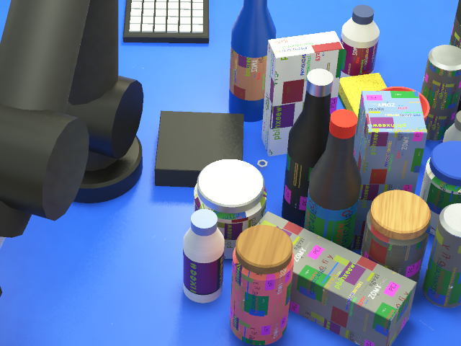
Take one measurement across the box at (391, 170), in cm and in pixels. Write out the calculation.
True size ≈ 6.9 cm
Edges: (359, 169), (418, 171)
Apparent size = √((418 - 359)² + (171 - 169)²) = 59 px
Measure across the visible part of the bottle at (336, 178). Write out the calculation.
True size ≈ 5.9 cm
Edges: (311, 174), (361, 182)
Apparent size = √((361 - 311)² + (182 - 174)²) = 51 px
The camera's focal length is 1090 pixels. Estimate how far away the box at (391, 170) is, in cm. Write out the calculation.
Distance from the camera = focal length · true size / apparent size = 1090 · 6.9 / 59 = 127.5 cm
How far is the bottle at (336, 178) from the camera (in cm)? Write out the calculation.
Distance from the camera = focal length · true size / apparent size = 1090 · 5.9 / 51 = 126.1 cm
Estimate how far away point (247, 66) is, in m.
1.47
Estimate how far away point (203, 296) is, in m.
1.30
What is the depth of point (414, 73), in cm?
162.5
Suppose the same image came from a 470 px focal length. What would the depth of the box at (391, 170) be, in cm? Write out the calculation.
Distance from the camera = focal length · true size / apparent size = 470 · 6.9 / 59 = 55.0 cm
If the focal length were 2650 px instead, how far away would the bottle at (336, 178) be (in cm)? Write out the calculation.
Distance from the camera = focal length · true size / apparent size = 2650 · 5.9 / 51 = 306.6 cm
